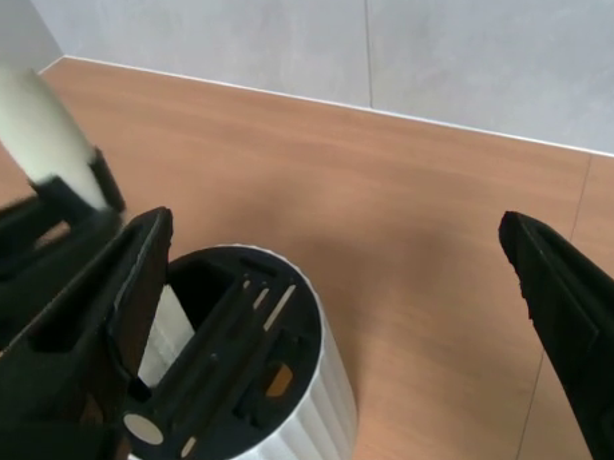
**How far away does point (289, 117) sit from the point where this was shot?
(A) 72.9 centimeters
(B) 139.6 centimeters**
A

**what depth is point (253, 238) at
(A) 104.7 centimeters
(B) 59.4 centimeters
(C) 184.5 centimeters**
B

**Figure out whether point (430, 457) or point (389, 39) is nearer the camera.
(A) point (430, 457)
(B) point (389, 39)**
A

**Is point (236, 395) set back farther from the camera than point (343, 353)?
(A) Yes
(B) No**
B

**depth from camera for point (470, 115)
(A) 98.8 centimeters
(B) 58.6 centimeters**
B

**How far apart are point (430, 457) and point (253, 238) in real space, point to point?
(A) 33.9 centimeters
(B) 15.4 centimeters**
A

